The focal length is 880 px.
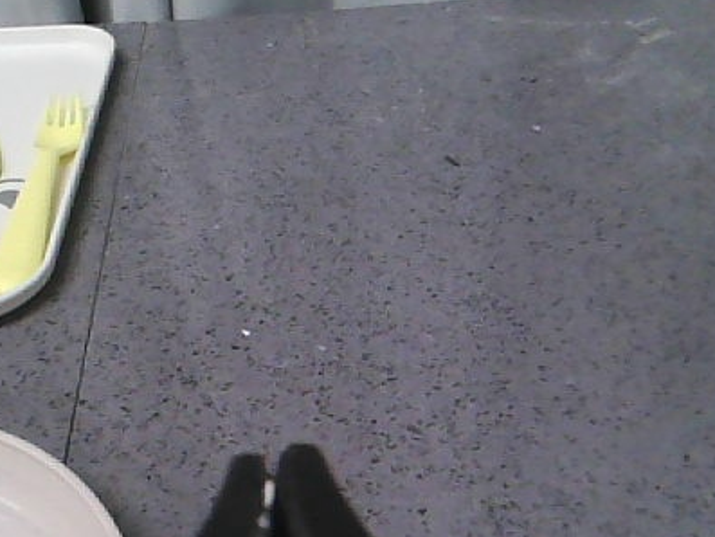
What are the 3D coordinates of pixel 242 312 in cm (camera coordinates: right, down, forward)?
(-4.7, 1.8, 36.3)

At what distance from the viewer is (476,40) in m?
0.557

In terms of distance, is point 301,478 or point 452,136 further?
point 452,136

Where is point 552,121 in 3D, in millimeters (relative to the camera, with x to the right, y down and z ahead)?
(102, -77, 482)

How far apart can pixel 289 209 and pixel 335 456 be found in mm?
148

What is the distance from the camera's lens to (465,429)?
0.317m

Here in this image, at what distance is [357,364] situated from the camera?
13.44 inches

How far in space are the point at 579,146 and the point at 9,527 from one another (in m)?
0.324

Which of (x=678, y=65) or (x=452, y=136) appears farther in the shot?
(x=678, y=65)

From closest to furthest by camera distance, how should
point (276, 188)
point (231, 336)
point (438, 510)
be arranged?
point (438, 510), point (231, 336), point (276, 188)

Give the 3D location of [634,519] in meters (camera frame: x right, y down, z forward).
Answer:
(0.087, 0.079, 0.291)

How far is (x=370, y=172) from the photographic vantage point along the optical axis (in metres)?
0.444

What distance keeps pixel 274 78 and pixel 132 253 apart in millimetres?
174

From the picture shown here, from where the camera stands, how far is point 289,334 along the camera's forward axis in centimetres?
35.3

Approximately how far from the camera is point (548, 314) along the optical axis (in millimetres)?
365

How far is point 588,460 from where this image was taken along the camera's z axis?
1.014ft

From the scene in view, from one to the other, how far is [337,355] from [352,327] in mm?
17

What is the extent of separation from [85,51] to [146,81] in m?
0.052

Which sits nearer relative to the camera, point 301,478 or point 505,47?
point 301,478

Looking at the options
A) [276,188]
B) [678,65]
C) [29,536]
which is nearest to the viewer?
[29,536]

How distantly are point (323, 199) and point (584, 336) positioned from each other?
5.46 inches

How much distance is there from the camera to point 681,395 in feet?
1.091

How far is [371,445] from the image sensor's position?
0.311m
